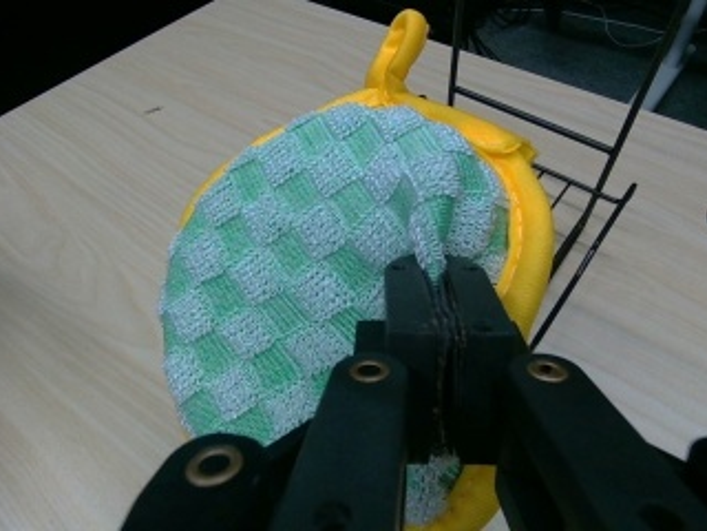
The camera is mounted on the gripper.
Compute the depth of the spot at pixel (208, 202) in camera coordinates. (in mm) 154 mm.
Can you tell me which is farther away, the spot at pixel (423, 452) or the spot at pixel (591, 89)? The spot at pixel (591, 89).
which is nearer, the spot at pixel (467, 71) or the spot at pixel (127, 436) The spot at pixel (127, 436).
Tell me how far into the scene the spot at pixel (705, 71) sits, measured from the camera. (in mm) 1398 mm.
How far into the scene is the spot at pixel (661, 295), counting from the camera, in mm? 267 mm.
Measure the spot at pixel (705, 71) to the spot at pixel (423, 452), straight line. (in mm) 1815 mm.
What is the distance between the spot at pixel (127, 436) and the spot at pixel (661, 295), measured point to point, in mm? 304 mm.
